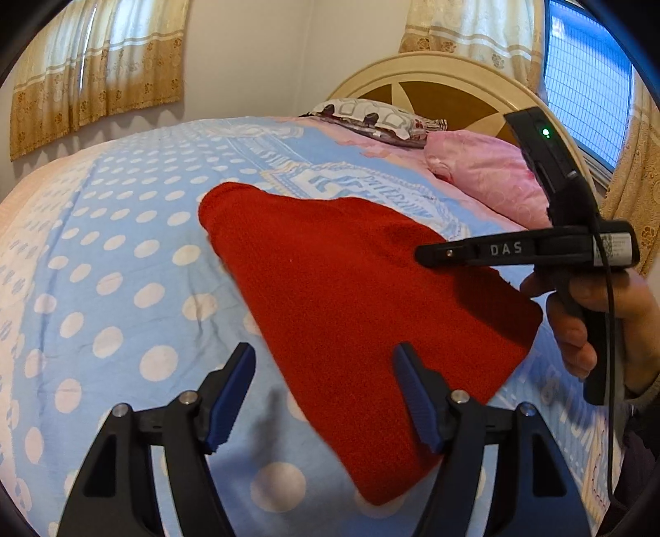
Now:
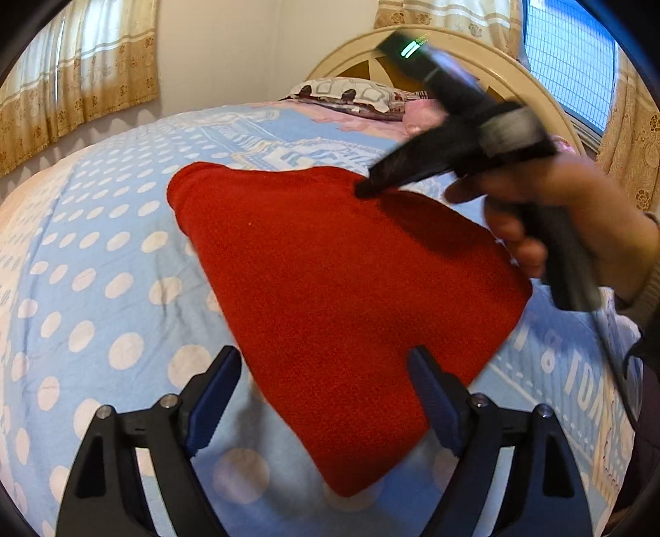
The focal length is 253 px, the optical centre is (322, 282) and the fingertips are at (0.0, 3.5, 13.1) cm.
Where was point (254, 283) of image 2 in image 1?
[288, 308]
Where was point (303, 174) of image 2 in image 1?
[333, 204]
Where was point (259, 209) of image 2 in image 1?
[293, 238]
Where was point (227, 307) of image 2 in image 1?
[265, 330]
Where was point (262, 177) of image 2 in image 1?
[295, 205]
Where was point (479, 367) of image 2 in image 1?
[488, 396]
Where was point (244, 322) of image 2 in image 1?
[281, 345]
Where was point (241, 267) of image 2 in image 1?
[276, 292]
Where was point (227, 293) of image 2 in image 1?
[263, 316]
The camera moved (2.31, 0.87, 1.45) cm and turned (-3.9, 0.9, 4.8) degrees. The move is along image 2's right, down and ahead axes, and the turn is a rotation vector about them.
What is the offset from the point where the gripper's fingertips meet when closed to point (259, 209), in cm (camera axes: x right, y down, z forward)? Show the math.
Same point in image 1: (293, 238)
Lens distortion: too large to triangulate
Depth by eye ≈ 17.6 cm
Right of the camera ≈ -4.6 cm
Down from the camera ≈ -5.3 cm
From the fingertips = (right, down, depth) - fingertips = (-4.6, -5.3, 17.6) - (0.0, 3.5, 13.1) = (-4.6, -8.8, 4.5) cm
Between the fingers? no
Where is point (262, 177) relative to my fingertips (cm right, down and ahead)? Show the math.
Same point in image 1: (295, 205)
Lens distortion: too large to triangulate
Depth by eye ≈ 21.8 cm
Right of the camera ≈ -5.5 cm
Down from the camera ≈ -9.8 cm
From the fingertips = (right, down, depth) - fingertips = (-5.5, -9.8, 21.8) - (0.0, 3.5, 13.1) = (-5.5, -13.3, 8.7) cm
Between the fingers? no
